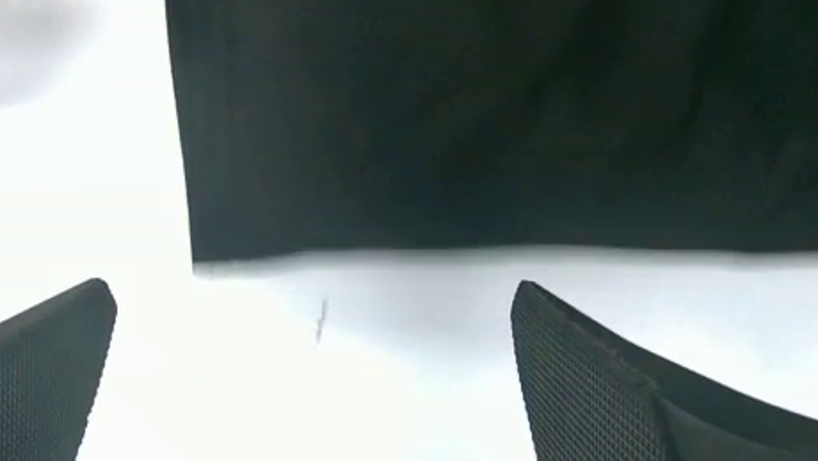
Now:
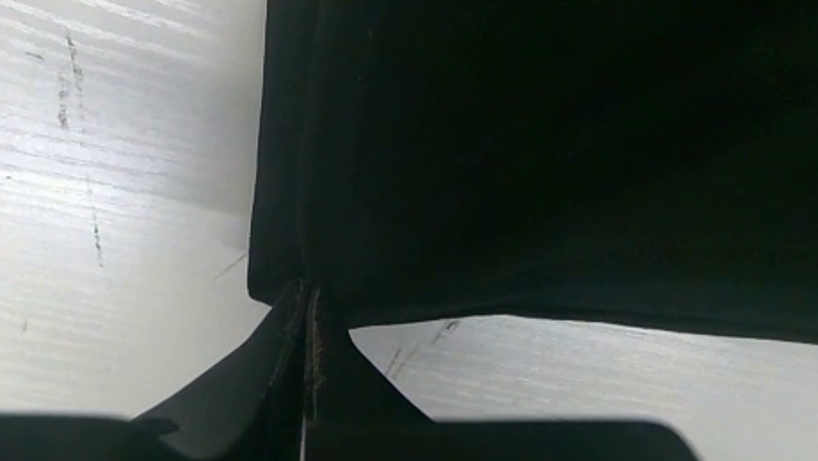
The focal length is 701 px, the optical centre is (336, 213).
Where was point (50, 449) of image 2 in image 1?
on the gripper
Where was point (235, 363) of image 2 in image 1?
on the gripper
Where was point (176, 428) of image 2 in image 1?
on the gripper
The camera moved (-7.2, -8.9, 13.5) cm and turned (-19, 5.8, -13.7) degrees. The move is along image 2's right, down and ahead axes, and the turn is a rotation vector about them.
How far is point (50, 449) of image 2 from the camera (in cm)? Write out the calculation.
Same point in image 1: it moves with the camera, so can't triangulate
Estimated depth: about 3.3 cm
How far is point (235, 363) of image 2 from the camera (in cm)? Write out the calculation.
Same point in image 1: it moves with the camera, so can't triangulate
Estimated depth: about 9.8 cm
